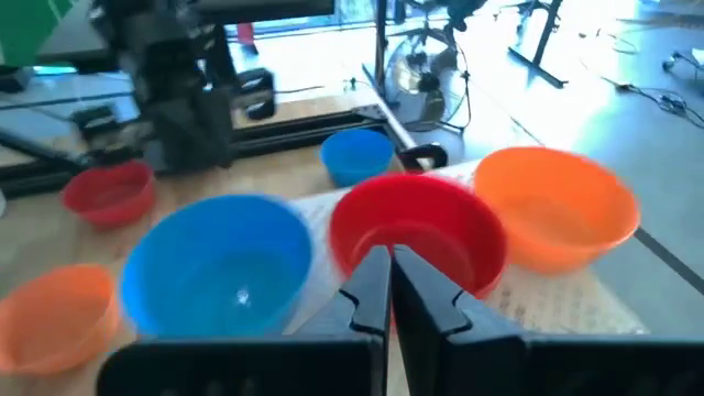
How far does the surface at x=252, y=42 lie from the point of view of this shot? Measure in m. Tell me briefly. The distance between the lens and the surface at x=252, y=42 is 3.16 metres.
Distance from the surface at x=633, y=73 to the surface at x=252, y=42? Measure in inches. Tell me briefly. The real-world distance between the surface at x=252, y=42 and the surface at x=633, y=73 is approximately 122 inches.
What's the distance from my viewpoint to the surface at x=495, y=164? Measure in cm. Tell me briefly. Looking through the camera, the surface at x=495, y=164 is about 29 centimetres away.
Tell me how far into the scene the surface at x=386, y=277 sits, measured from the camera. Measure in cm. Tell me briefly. The estimated depth of the surface at x=386, y=277 from the camera is 8 centimetres.
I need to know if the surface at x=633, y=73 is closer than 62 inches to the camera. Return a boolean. False
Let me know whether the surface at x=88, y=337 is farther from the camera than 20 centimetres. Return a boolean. True
